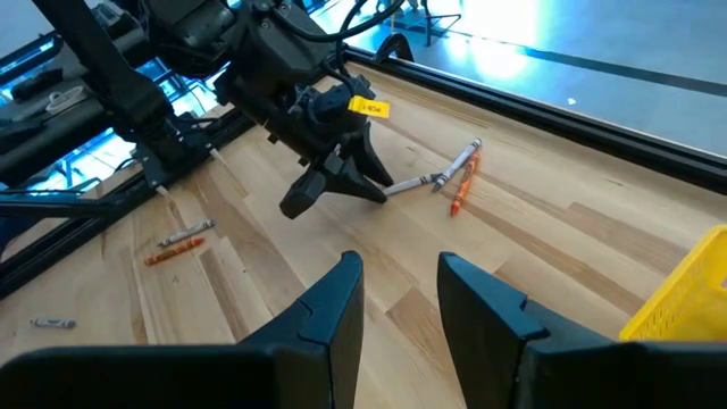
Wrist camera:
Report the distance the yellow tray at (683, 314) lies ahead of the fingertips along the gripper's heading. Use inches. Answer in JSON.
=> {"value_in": 4.4}
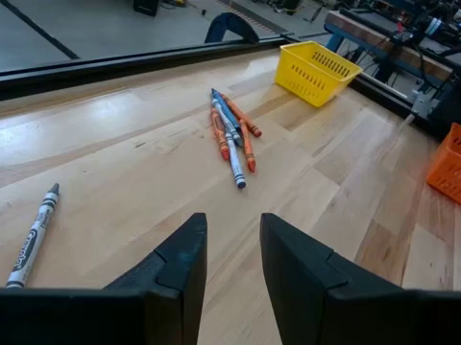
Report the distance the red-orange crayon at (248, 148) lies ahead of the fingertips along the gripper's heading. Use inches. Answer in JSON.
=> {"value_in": 9.0}
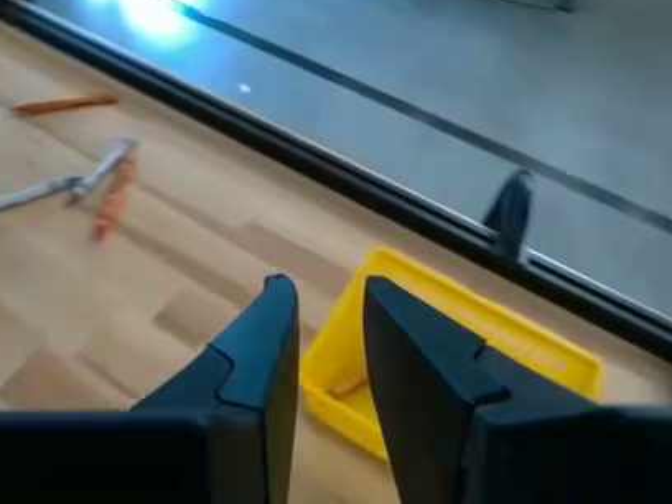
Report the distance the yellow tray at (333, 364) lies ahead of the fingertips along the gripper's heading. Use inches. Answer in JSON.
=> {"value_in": 7.0}
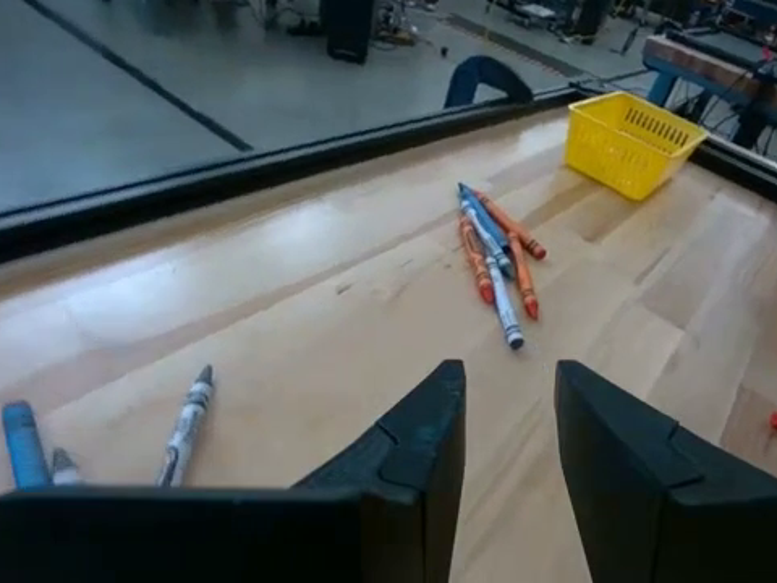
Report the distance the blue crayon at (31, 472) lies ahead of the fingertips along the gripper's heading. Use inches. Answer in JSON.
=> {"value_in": 1.8}
